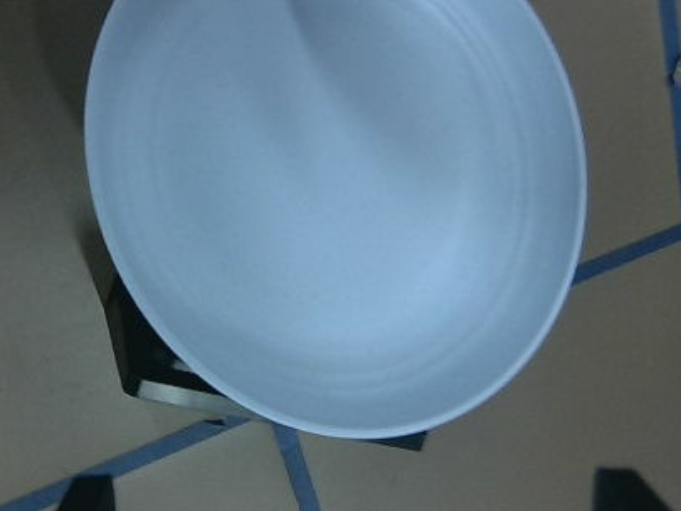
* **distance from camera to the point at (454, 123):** 12.7 inches
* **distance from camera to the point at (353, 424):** 10.8 inches
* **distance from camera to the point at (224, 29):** 11.0 inches
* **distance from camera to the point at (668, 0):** 15.0 inches
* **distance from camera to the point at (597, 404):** 17.3 inches
